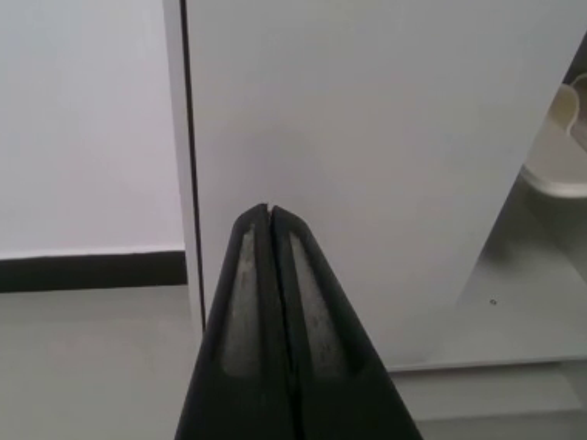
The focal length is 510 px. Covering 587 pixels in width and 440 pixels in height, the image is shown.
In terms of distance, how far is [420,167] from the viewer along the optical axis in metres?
0.43

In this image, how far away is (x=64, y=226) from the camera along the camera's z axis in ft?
2.60

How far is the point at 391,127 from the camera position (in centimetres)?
40.3

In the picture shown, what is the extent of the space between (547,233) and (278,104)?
64.4 centimetres

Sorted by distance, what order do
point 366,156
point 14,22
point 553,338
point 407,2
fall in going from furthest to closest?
1. point 553,338
2. point 14,22
3. point 366,156
4. point 407,2

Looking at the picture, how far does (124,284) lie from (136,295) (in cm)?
3.0

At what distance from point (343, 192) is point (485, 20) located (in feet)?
0.52

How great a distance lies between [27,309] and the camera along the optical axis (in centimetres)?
82.7

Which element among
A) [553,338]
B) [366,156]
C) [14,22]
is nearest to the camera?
[366,156]

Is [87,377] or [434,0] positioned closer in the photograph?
[434,0]

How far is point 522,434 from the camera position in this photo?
770 millimetres

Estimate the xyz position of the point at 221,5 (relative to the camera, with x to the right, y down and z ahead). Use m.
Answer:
(-0.045, -0.133, 0.317)

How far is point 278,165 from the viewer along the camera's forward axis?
406mm

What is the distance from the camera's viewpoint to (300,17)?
333 millimetres

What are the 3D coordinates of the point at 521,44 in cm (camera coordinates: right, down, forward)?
(15.5, -12.1, 37.7)

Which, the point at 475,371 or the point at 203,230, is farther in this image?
the point at 475,371

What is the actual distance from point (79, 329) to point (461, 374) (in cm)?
61.3

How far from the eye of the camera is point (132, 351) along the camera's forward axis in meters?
0.79

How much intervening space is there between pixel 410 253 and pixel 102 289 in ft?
1.94

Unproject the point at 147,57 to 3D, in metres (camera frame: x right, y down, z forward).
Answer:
(-0.189, -0.210, 0.646)

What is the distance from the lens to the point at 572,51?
388 mm

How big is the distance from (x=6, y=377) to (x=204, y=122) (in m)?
0.62
